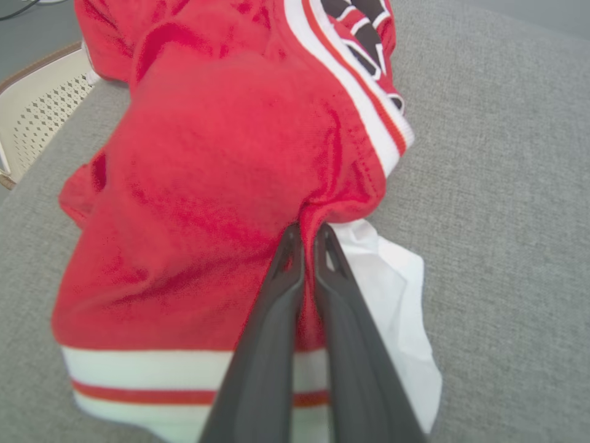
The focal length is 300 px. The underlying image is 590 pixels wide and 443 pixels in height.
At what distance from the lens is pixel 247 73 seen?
108 mm

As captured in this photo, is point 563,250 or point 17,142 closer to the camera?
point 563,250

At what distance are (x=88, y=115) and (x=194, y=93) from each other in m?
0.112

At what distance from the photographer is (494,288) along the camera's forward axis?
0.367 ft

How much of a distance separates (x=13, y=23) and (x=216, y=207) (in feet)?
3.687

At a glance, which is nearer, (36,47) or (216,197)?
(216,197)

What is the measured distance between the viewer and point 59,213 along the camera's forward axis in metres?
0.152

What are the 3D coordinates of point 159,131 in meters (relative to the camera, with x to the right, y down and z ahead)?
(-0.045, -0.030, 0.101)

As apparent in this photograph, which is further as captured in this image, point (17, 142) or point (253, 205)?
point (17, 142)

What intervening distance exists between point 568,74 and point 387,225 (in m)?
0.151

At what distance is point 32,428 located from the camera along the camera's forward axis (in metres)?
0.117

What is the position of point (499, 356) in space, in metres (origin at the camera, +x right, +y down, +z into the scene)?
(0.074, 0.049, 0.103)

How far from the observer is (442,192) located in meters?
0.129

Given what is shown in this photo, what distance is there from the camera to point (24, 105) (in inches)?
18.87

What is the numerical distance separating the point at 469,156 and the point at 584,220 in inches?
2.21

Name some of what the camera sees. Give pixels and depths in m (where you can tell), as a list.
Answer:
- white cloth (392, 290)
- garment (219, 184): 0.100 m
- cream perforated basket (28, 104): 0.485 m

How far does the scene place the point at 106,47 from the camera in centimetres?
16.8

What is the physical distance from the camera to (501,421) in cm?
9.7
